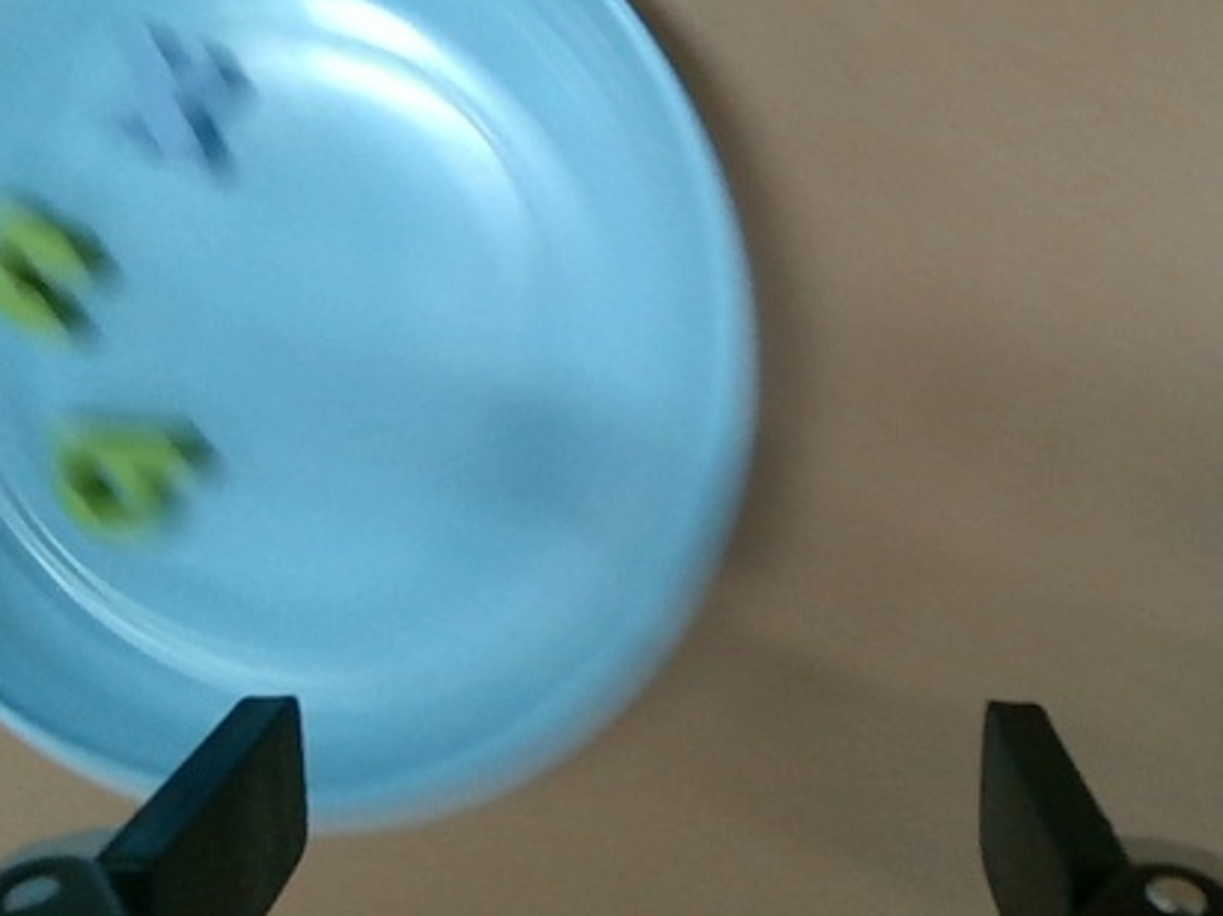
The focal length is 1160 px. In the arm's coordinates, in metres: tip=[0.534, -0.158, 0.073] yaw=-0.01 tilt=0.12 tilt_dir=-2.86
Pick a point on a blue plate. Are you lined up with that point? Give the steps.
Blue plate: at (260, 295)
Spot straight below the gripper: (709, 580)
Error right in the picture ≈ -0.093 m
Error up in the picture ≈ 0.061 m
Picture right, in the arm's axes = (cos(yaw), sin(yaw)) = (cos(-0.01), sin(-0.01)) = (1.000, -0.010)
Picture up, in the arm's axes = (-sin(yaw), cos(yaw)) = (0.010, 1.000)
Move = error right × picture right + error up × picture up = -0.093 × (1.000, -0.010) + 0.061 × (0.010, 1.000) = (-0.092, 0.062) m
Goal = tip + move = (0.534, -0.158) + (-0.092, 0.062) = (0.442, -0.096) m
Distance to move = √((-0.092)² + 0.062²) = 0.111 m
Lined up (within 0.02 m)? 0.111 ≥ 0.02, so no
